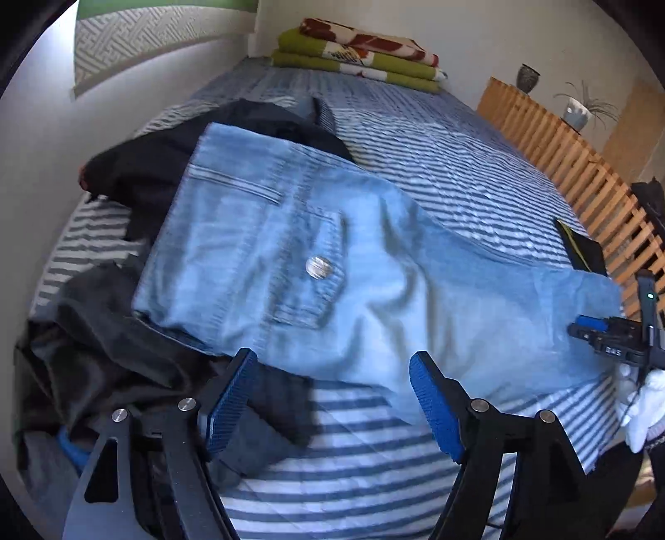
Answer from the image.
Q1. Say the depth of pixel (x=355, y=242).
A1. About 9.9 inches

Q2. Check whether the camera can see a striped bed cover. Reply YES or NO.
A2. YES

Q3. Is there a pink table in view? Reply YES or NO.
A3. NO

